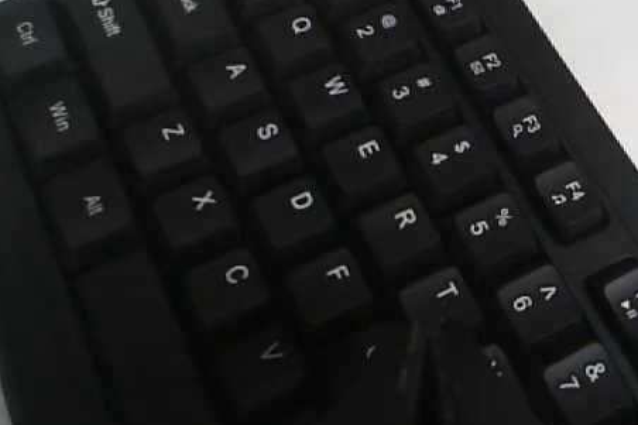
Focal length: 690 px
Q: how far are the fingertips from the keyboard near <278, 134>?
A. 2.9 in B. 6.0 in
A
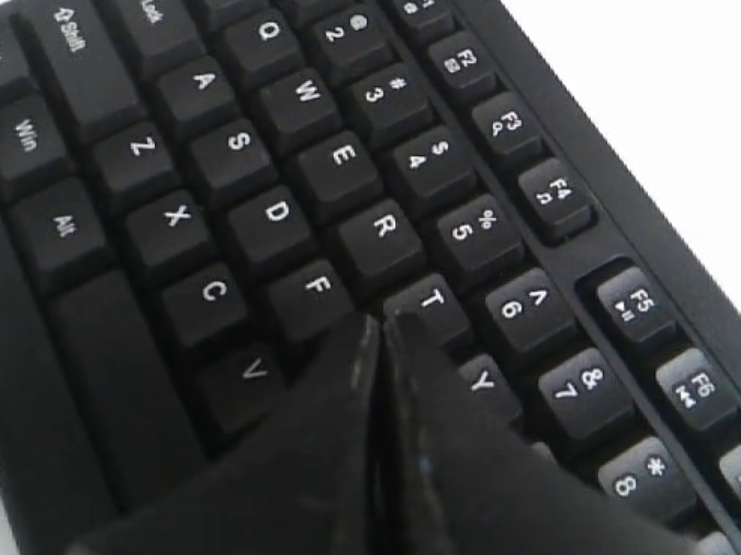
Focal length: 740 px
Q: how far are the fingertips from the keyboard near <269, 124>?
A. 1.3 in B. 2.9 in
B
